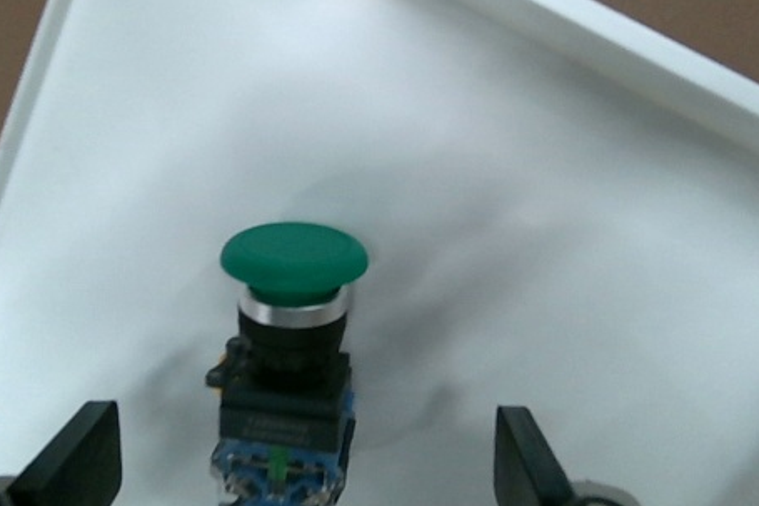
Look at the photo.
### What's the gripper-frame vertical offset between the gripper's line and the green-capped button at (294, 361), in cm? Format: JSON Use signs: + is up.
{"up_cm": 1.4}

### How far must the jaws travel forward to reach the level of the green-capped button at (294, 361), in cm? Format: JSON
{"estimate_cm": 0.6}

